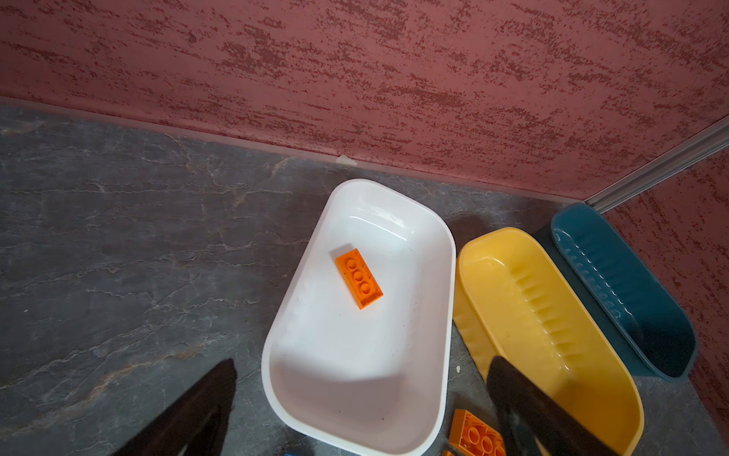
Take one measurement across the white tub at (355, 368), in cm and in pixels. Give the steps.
Real span ≈ 16.2 cm
Edges: (288, 287), (449, 352)
Span in the image = √((449 - 288)² + (352 - 287)²) = 174 px
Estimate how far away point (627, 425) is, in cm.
28.3
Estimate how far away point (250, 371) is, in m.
0.248
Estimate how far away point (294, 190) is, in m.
0.360
